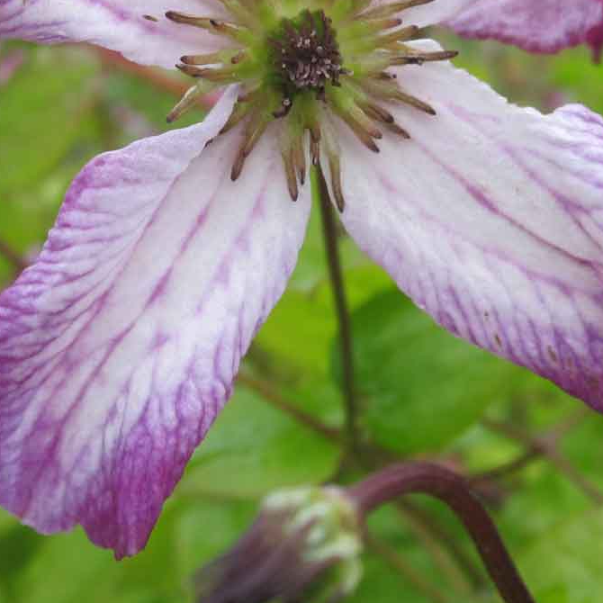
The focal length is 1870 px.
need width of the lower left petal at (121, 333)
1.3 cm.
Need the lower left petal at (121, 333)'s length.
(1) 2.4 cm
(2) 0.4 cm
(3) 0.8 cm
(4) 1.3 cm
1
